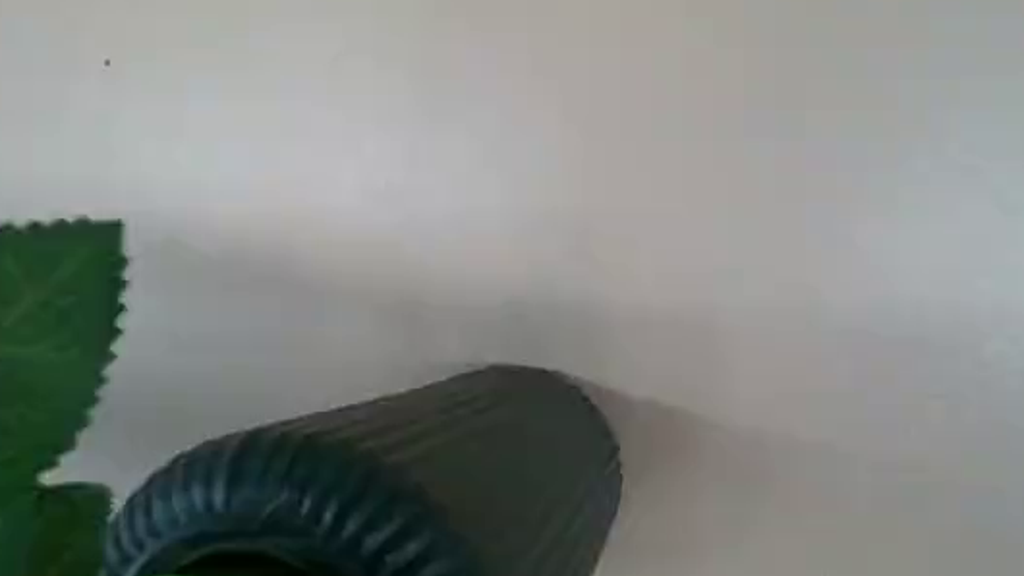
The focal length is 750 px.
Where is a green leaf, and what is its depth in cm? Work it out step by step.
Location: (14, 304)
Endpoints: (17, 227), (17, 480)
Size in pixels = 480 - 227 = 253 px
True size ≈ 3.8 cm
Distance from the camera = focal length * true size / size in pixels = 750 * 3.8 / 253 = 11.3 cm
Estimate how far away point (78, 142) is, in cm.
38.7
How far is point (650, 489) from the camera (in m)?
0.311
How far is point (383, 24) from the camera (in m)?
0.329
